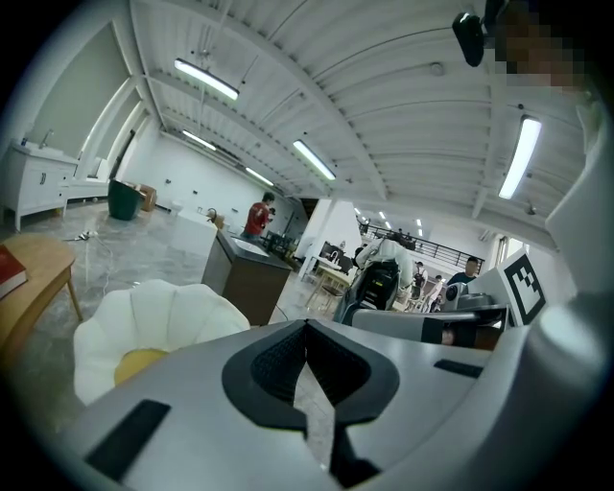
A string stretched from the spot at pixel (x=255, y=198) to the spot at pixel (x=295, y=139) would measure 10.1 ft.
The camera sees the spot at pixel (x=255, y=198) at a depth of 17.2 ft.
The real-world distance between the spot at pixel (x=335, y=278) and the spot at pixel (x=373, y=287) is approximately 3.6 ft.
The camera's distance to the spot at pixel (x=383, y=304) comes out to 3.4 ft.
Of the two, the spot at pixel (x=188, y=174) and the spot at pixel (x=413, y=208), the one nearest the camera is the spot at pixel (x=413, y=208).
